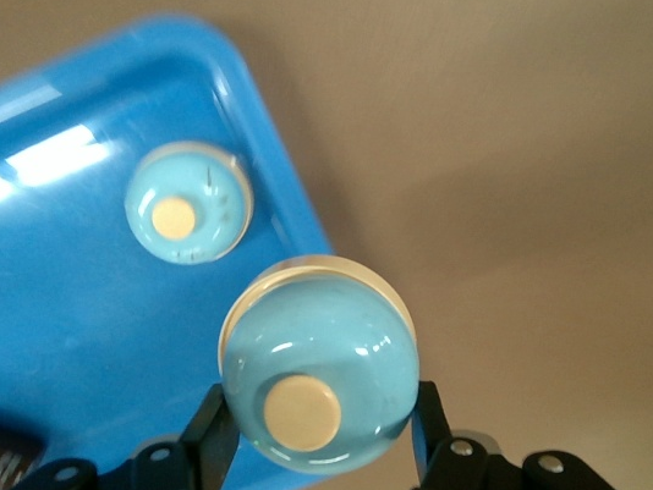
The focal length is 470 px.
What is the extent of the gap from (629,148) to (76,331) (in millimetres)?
338

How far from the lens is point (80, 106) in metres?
0.234

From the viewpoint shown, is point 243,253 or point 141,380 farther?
point 141,380

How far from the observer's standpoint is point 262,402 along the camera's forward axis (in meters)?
0.124

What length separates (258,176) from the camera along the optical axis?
0.827ft

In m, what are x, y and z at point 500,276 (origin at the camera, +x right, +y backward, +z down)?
(0.106, -0.282, 0.019)

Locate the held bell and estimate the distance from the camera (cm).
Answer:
[319,381], 11.8 cm

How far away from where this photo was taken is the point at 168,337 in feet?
0.940

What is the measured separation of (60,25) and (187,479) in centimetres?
23.3

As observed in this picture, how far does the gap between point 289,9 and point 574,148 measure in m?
0.174

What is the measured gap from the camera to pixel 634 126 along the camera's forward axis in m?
0.257

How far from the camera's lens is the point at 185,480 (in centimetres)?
10.3

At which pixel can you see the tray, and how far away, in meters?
[71, 351], 0.287 meters

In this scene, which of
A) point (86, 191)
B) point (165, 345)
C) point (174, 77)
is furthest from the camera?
point (165, 345)

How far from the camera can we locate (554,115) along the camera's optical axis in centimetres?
25.4

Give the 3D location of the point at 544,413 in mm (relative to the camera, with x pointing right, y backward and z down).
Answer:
(146, -311, 113)

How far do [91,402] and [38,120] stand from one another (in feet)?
0.558

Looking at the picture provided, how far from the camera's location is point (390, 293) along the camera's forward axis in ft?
0.444

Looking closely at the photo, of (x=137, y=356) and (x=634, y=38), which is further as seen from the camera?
(x=137, y=356)
